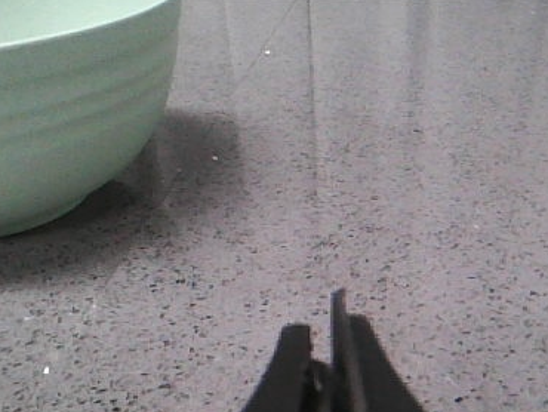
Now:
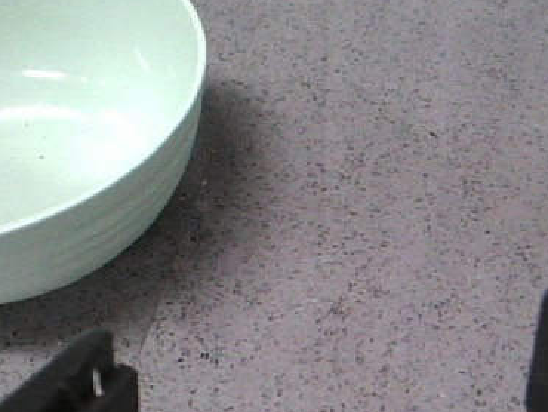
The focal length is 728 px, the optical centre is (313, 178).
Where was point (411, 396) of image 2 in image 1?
[414, 297]
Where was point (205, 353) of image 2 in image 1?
[180, 279]
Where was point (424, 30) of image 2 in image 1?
[401, 76]
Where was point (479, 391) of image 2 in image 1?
[491, 289]
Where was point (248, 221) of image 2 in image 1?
[230, 191]
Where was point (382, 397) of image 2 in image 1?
[383, 300]
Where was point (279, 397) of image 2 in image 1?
[264, 306]
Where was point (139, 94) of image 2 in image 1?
hidden
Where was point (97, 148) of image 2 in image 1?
hidden
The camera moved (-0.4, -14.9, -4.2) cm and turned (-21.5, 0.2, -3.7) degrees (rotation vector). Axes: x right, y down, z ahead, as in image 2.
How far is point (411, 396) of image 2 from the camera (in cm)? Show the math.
Same point in image 1: (414, 297)
Lens distortion: small
Corrected for the turn = (414, 297) rotated by (21.5, -0.2, 3.7) degrees = (413, 27)
Parallax in y = 27 - 396 = -369 px
Pixels from centre = 27 - 178 = -151 px
Depth = (focal length · move down - pixels from centre · move ahead) / parallax = (728 · (-14.9) - (-151) · (-4.2)) / (-369) = (-10847.2 - 634.2) / (-369) = -11481.4 / (-369) = 31.1 cm
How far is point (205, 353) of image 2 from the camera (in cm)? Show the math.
Same point in image 1: (180, 279)
Lens distortion: small
Corrected for the turn = (180, 279) rotated by (21.5, -0.2, 3.7) degrees = (177, -7)
Parallax in y = -7 - 353 = -360 px
Pixels from centre = -7 - 178 = -185 px
Depth = (focal length · move down - pixels from centre · move ahead) / parallax = (728 · (-14.9) - (-185) · (-4.2)) / (-360) = (-10847.2 - 777) / (-360) = -11624.2 / (-360) = 32.3 cm
